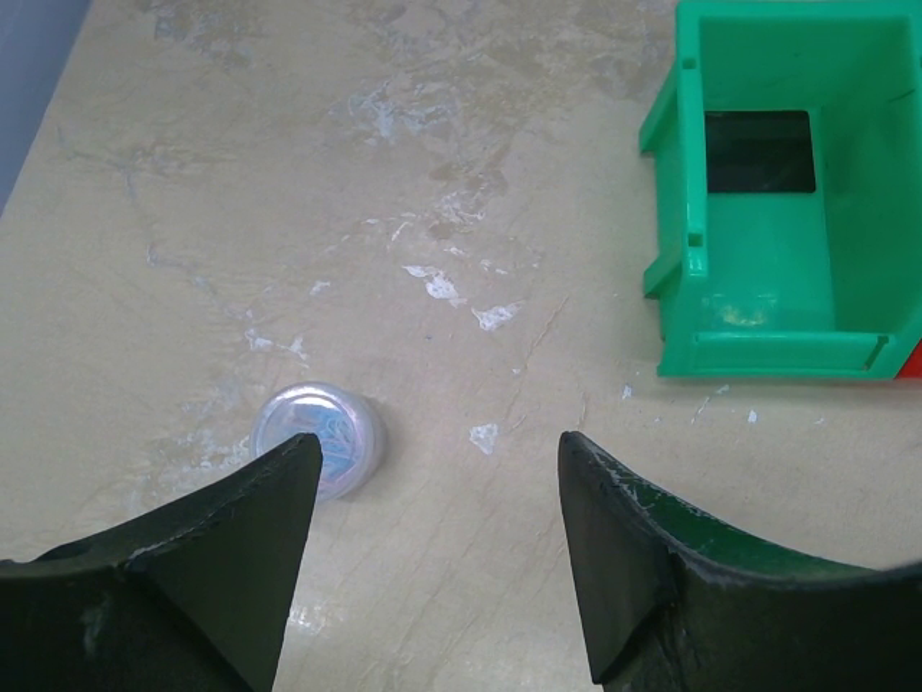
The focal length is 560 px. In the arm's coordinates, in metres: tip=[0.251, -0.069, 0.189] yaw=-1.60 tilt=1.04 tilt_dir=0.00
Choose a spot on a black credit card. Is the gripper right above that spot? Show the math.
Black credit card: pixel (759, 152)
Where the gripper would land: (468, 456)
Offset right in the picture: about 0.179 m
Offset up in the picture: about 0.179 m
Picture right, in the arm's axes = (cos(yaw), sin(yaw)) = (cos(-1.60), sin(-1.60)) = (-0.029, -1.000)
Picture up, in the arm's axes = (-sin(yaw), cos(yaw)) = (1.000, -0.029)
Move = offset right * picture right + offset up * picture up = 0.179 * (-0.029, -1.000) + 0.179 * (1.000, -0.029) = (0.174, -0.184) m
New position = tip + move = (0.251, -0.069) + (0.174, -0.184) = (0.425, -0.253) m
Distance to move = sqrt(0.174^2 + (-0.184)^2) = 0.253 m
Lined up (within 0.02 m)? 0.253 >= 0.02, so no
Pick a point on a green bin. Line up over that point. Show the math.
Green bin: pixel (849, 316)
Where the gripper would land: (468, 456)
Offset right in the picture: about 0.214 m
Offset up in the picture: about 0.074 m
Picture right, in the arm's axes = (cos(yaw), sin(yaw)) = (cos(-1.60), sin(-1.60)) = (-0.029, -1.000)
Picture up, in the arm's axes = (-sin(yaw), cos(yaw)) = (1.000, -0.029)
Move = offset right * picture right + offset up * picture up = 0.214 * (-0.029, -1.000) + 0.074 * (1.000, -0.029) = (0.068, -0.216) m
New position = tip + move = (0.251, -0.069) + (0.068, -0.216) = (0.319, -0.285) m
Distance to move = sqrt(0.068^2 + (-0.216)^2) = 0.226 m
Lined up before moving (within 0.02 m)? 0.226 >= 0.02, so no
